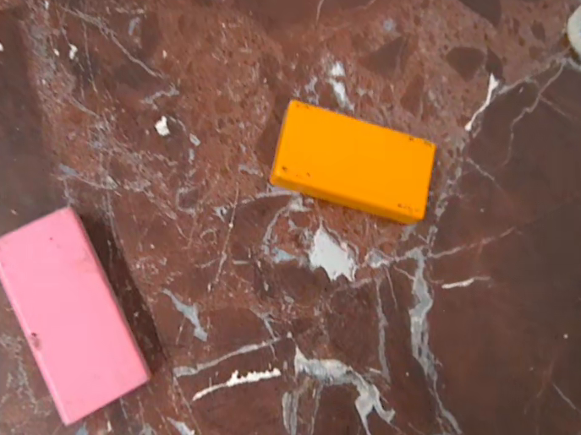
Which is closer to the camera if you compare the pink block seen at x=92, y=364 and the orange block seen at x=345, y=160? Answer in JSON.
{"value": "pink block"}
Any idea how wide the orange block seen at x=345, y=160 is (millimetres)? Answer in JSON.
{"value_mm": 31}
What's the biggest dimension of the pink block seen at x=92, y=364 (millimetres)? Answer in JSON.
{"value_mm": 60}
